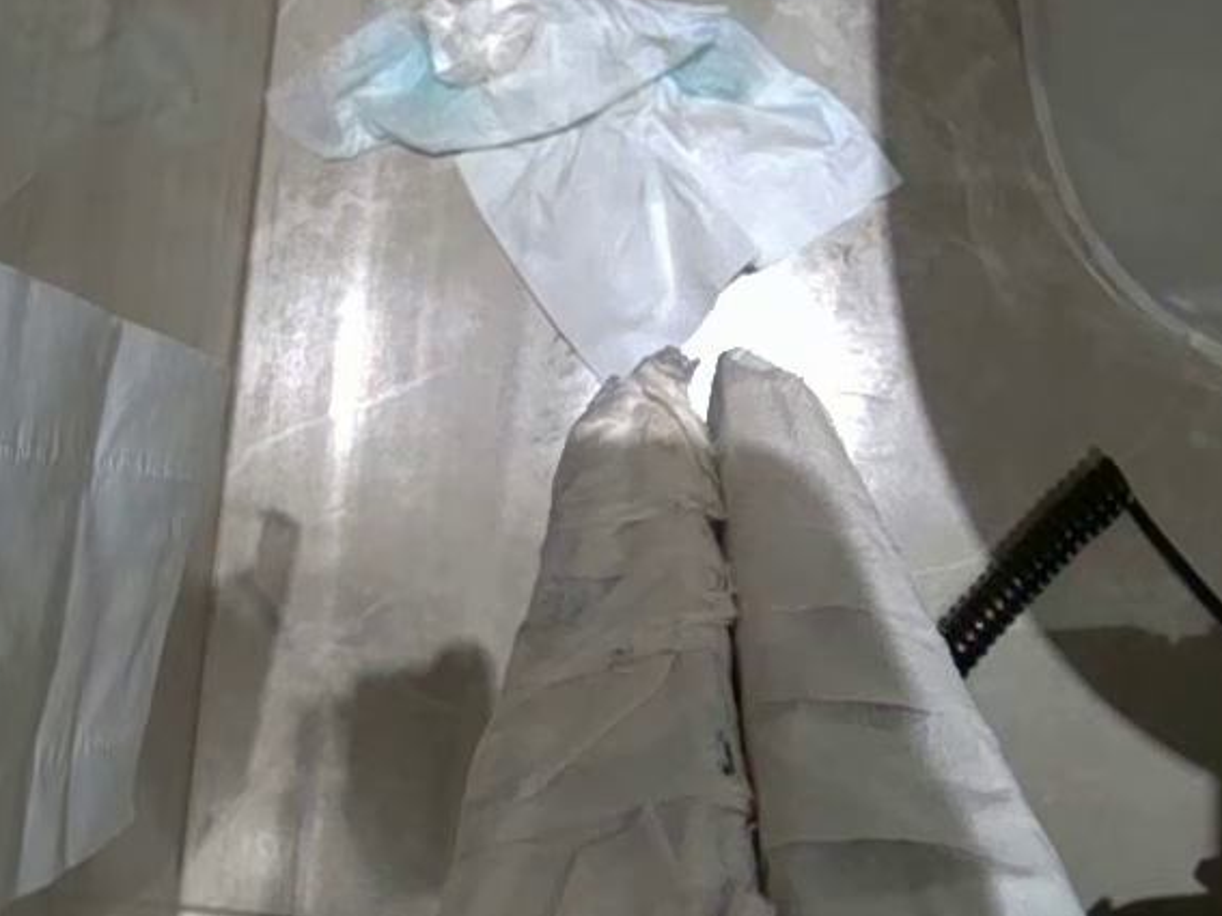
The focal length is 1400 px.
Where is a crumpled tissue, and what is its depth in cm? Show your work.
Position in the image: (589, 123)
Edges: (500, 247), (688, 2)
Size in the image = sqrt((688 - 500)^2 + (247 - 2)^2) = 309 px
Physical size ≈ 14.0 cm
Distance = focal length * physical size / size in the image = 1400 * 14.0 / 309 = 63.4 cm
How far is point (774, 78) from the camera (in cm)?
64.0
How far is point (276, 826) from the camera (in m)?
0.615
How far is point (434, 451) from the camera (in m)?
0.632
